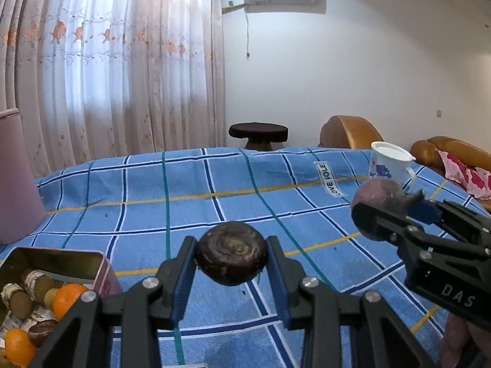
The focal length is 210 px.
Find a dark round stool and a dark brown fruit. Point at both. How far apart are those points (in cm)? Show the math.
Dark round stool: at (261, 134), depth ≈ 197.9 cm
Dark brown fruit: at (232, 252), depth ≈ 10.3 cm
Gap across the image ≈ 61.6 cm
Depth gap = 197.9 − 10.3 = 187.6 cm
Straight-line distance = √(gap across the image² + depth gap²) = √(61.6² + 187.6²) = 197.5 cm
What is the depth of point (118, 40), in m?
0.927
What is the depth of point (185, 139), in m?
1.855
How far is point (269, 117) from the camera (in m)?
2.438
